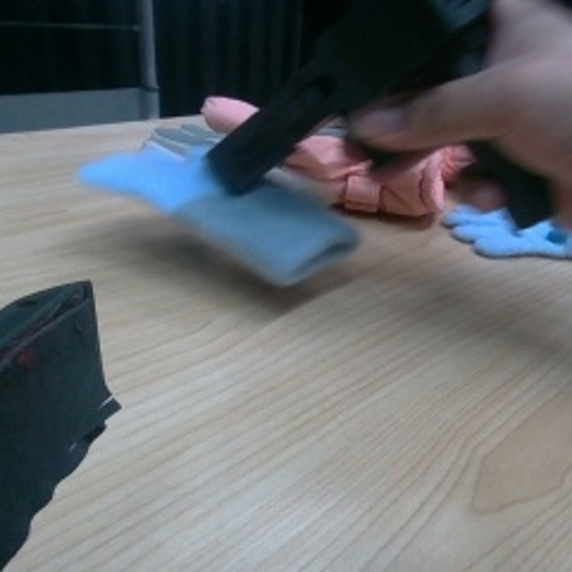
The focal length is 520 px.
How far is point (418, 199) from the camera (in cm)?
33.1
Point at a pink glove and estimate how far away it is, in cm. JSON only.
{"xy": [325, 160], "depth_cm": 33.2}
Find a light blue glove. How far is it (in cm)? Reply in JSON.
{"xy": [277, 232], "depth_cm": 23.7}
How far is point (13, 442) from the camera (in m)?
0.067
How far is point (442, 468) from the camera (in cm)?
16.9
